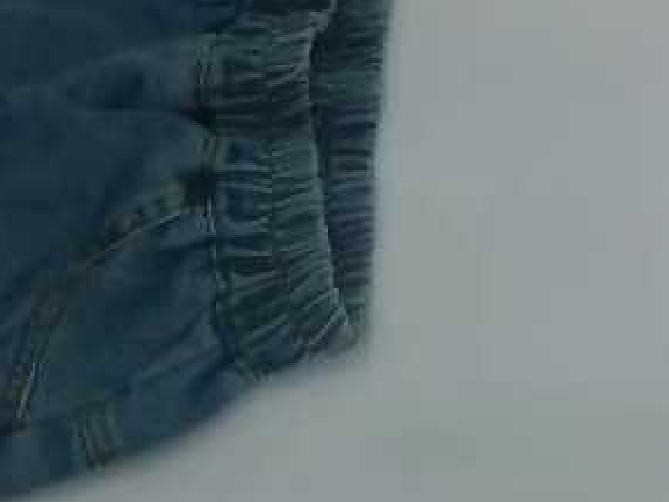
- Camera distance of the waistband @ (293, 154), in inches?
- Approx. 20.5 in
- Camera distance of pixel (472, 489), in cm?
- Approx. 44.9 cm
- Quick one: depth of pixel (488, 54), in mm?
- Approx. 563 mm
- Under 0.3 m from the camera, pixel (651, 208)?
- No
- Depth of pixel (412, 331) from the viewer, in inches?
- Approx. 19.2 in
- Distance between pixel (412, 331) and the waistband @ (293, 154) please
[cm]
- Approx. 8.2 cm
